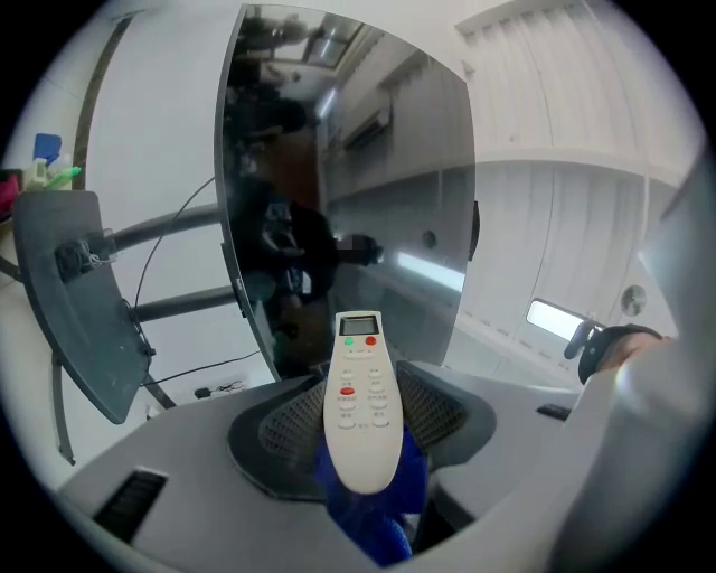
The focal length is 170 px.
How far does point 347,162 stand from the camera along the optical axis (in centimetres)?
27.1

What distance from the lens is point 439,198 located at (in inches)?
15.94

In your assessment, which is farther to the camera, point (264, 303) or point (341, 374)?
point (264, 303)

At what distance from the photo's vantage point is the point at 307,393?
0.083 metres

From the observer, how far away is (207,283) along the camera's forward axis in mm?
386

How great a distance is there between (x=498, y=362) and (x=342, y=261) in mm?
2099

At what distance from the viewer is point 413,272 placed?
0.449 meters

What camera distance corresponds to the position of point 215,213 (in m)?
0.292

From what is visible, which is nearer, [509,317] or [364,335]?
[364,335]

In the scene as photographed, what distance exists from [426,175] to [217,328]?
1059mm

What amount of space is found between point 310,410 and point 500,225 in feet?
5.946

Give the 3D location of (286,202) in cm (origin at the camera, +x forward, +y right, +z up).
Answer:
(24.8, -11.9, 13.4)

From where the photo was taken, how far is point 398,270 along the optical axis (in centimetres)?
42.0

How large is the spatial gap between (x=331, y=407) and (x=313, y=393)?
16 millimetres

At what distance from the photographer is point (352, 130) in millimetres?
250

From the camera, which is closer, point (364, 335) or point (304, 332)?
point (364, 335)

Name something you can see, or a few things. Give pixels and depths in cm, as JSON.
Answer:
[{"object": "white remote control", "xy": [363, 402], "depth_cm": 9.4}]

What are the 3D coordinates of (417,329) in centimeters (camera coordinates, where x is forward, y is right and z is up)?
(55.7, 20.2, -15.9)
